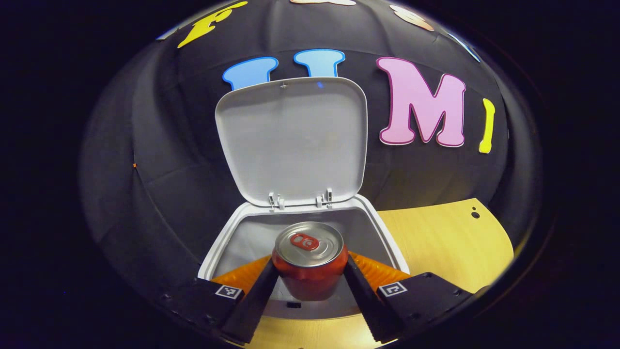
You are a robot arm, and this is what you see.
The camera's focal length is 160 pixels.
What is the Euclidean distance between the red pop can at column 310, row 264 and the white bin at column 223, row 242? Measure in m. 0.139 m
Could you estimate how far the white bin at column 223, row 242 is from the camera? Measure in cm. 16.5 cm
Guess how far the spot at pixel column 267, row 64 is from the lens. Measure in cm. 28.3 cm
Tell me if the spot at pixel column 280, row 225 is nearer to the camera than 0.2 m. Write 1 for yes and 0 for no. 0
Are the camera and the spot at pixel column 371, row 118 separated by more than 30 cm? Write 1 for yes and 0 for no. 1
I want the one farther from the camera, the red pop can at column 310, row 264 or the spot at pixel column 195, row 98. the spot at pixel column 195, row 98
